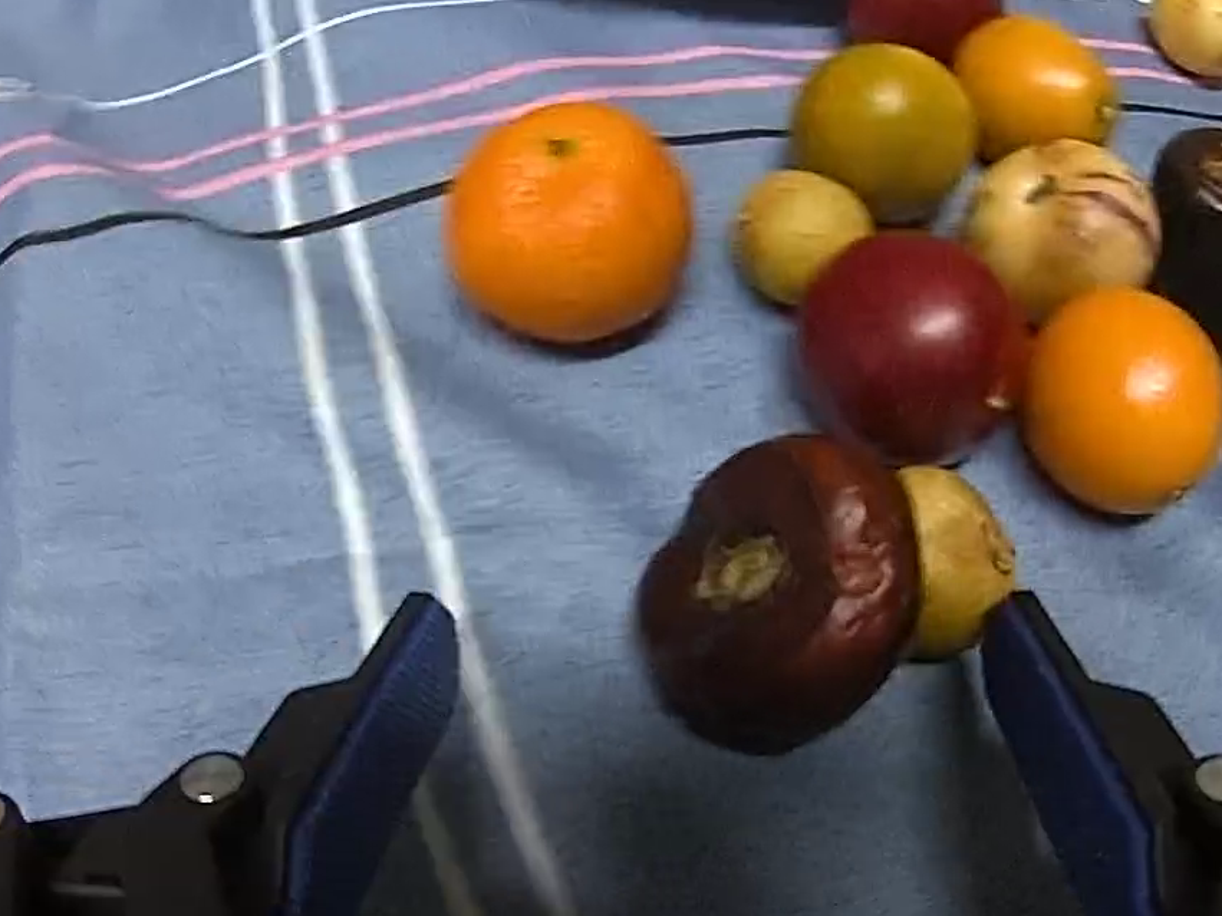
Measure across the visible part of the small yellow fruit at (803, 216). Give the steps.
True size ≈ 2.4 cm
Opposite edges: (744, 275), (837, 184)
Size in pixels = √((837 - 744)² + (275 - 184)²) = 130 px
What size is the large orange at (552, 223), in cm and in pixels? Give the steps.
True size ≈ 4.2 cm
Opposite edges: (445, 223), (691, 223)
Size in pixels = 691 - 445 = 246 px
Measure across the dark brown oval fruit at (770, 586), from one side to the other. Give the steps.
True size ≈ 3.3 cm
Opposite edges: (678, 529), (894, 664)
Size in pixels = √((894 - 678)² + (664 - 529)²) = 255 px
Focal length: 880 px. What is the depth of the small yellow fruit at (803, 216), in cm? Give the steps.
Distance from the camera = focal length · true size / size in pixels = 880 · 2.4 / 130 = 16.2 cm
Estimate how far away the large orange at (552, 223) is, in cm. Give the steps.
Distance from the camera = focal length · true size / size in pixels = 880 · 4.2 / 246 = 15.0 cm
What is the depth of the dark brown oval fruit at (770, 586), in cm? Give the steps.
Distance from the camera = focal length · true size / size in pixels = 880 · 3.3 / 255 = 11.4 cm
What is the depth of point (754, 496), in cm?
11.2
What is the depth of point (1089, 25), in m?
0.247
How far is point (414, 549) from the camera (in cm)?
13.2
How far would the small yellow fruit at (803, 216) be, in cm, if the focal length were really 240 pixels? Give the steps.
Distance from the camera = focal length · true size / size in pixels = 240 · 2.4 / 130 = 4.4 cm
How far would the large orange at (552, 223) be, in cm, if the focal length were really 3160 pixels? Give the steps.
Distance from the camera = focal length · true size / size in pixels = 3160 · 4.2 / 246 = 54.0 cm
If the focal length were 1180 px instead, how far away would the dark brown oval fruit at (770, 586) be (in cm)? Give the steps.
Distance from the camera = focal length · true size / size in pixels = 1180 · 3.3 / 255 = 15.3 cm
